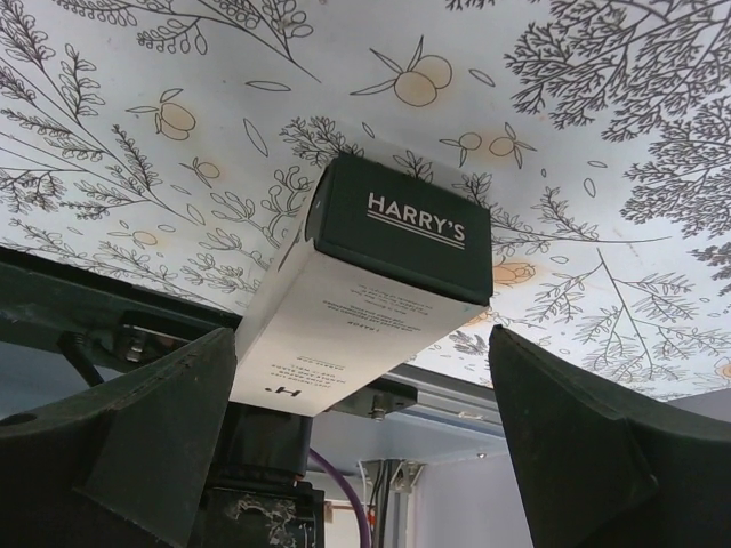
Q1. Give me the range from the camera to the spot at pixel (270,386). Use centimeters. Answer in JSON.
A1. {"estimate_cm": 22}

Q2. At what distance from the camera does the spot at pixel (640,377) appear (centimeters)? Answer in JSON.
A2. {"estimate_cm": 26}

Q3. Which one's nearer, the spot at pixel (524,432) or the spot at pixel (113,226)? Answer in JSON.
A3. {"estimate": "spot at pixel (524,432)"}

Q4. how far away is the spot at pixel (546,23) from the camera in this shot
Use centimeters. Answer in JSON.
A4. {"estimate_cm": 9}

Q5. Taking 40 centimeters as the threshold, is the spot at pixel (677,320) beyond it from the camera? Answer in JSON.
A5. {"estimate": false}

Q6. The spot at pixel (515,493) — depth (centimeters)? Answer in JSON.
A6. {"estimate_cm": 46}

Q7. Please give distance of the spot at pixel (677,320) from the spot at pixel (270,386). Use centimeters. Answer in JSON.
A7. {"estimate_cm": 19}

